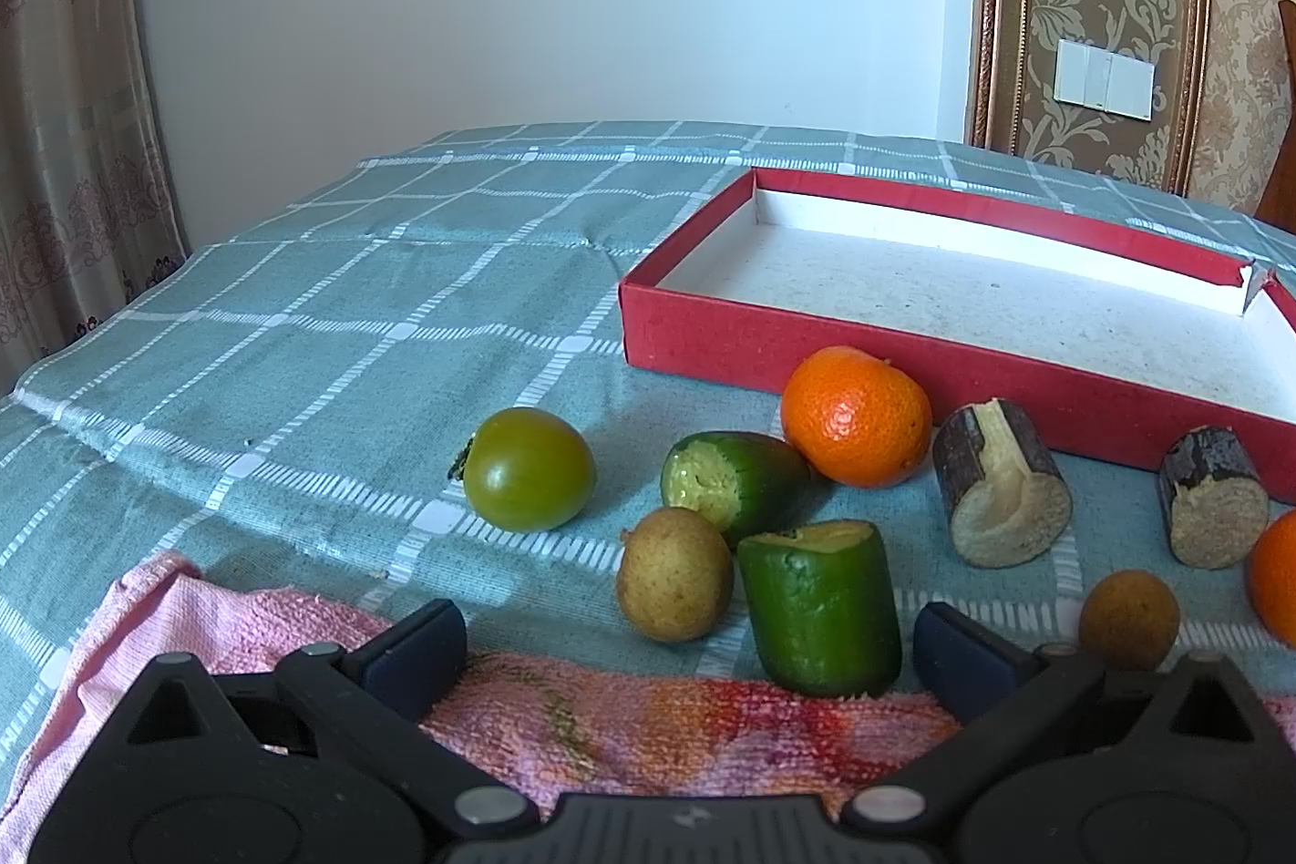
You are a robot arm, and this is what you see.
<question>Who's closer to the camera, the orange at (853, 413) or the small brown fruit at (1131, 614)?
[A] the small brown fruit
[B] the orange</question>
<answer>[A] the small brown fruit</answer>
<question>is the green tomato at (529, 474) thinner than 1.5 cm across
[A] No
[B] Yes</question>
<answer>[A] No</answer>
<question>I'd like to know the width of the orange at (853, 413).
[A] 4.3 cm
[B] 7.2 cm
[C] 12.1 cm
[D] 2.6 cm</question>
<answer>[A] 4.3 cm</answer>
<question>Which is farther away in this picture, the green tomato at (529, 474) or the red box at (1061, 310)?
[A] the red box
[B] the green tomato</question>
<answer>[A] the red box</answer>
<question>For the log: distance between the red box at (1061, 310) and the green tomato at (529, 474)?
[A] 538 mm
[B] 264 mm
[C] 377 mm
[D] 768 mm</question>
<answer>[B] 264 mm</answer>
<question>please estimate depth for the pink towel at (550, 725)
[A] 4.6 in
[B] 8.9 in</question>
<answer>[A] 4.6 in</answer>
